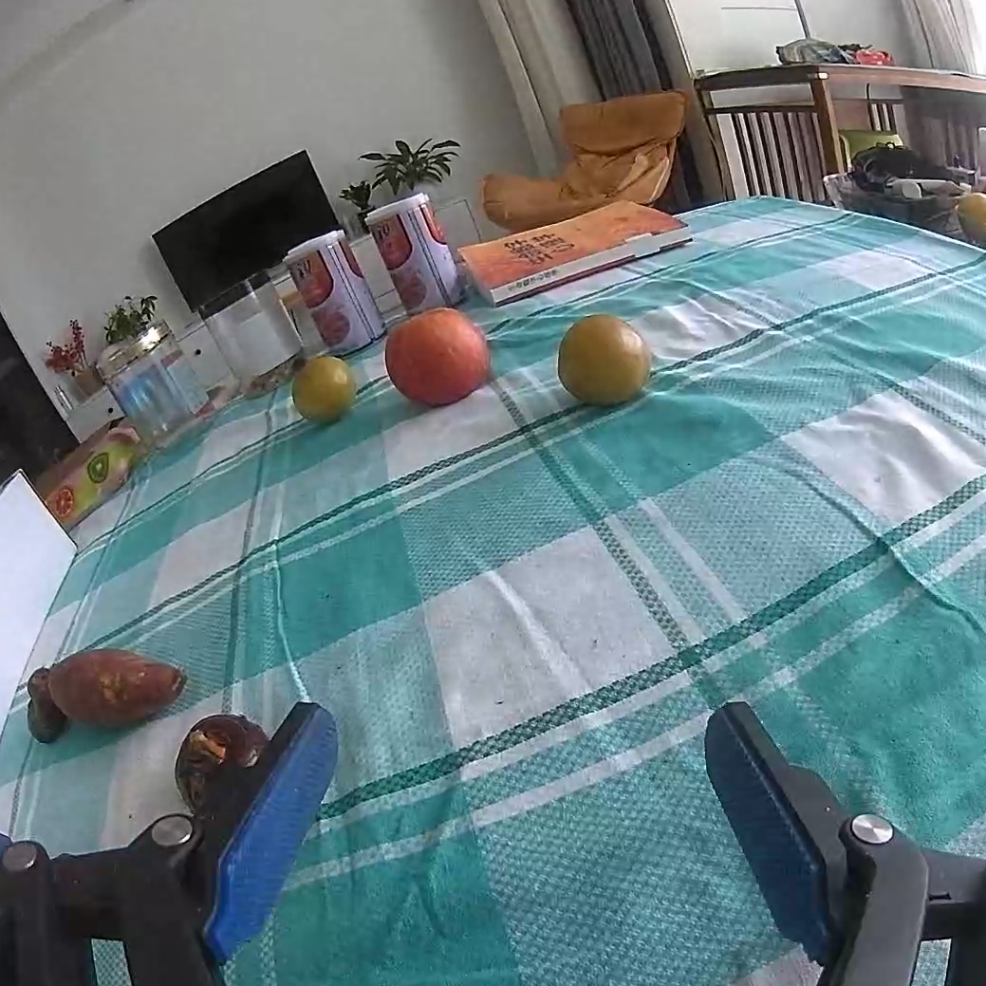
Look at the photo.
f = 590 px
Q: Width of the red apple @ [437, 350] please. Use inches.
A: 2.5 inches
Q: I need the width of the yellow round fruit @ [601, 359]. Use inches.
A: 1.9 inches
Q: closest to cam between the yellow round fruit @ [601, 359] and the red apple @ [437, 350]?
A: the yellow round fruit
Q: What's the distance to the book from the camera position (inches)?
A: 19.5 inches
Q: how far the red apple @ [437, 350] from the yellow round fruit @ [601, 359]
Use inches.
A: 4.4 inches
